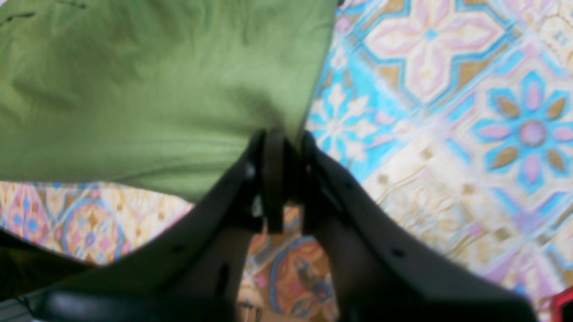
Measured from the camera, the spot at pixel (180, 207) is 8.7 in away.
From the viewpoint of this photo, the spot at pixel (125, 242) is 9.6 in away.
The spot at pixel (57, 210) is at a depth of 10.8 in.
